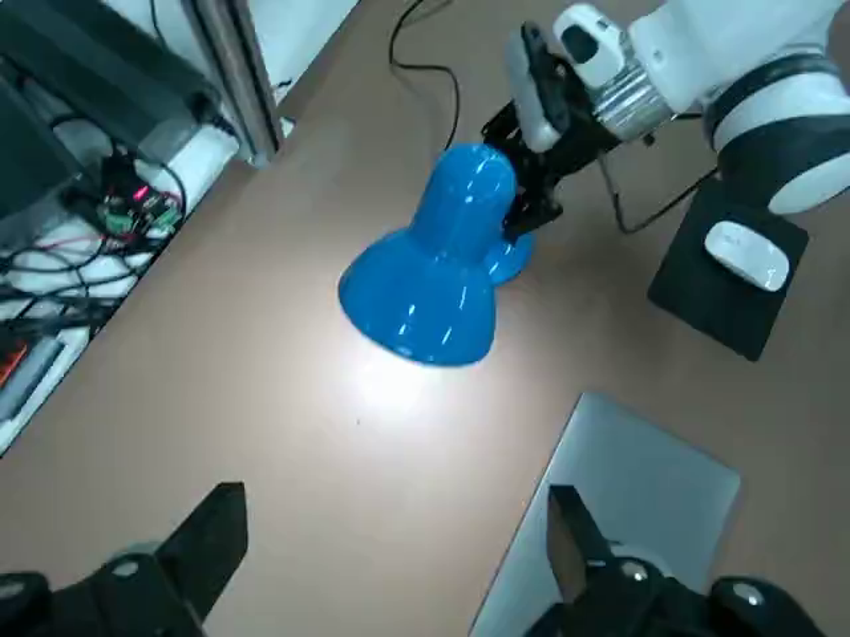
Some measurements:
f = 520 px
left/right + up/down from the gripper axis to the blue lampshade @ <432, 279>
0.3 in to the right and 2.3 in up

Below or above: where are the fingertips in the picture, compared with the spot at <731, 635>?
above

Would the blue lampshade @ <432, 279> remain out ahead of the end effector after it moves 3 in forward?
yes

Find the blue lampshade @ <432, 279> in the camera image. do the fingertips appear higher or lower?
lower

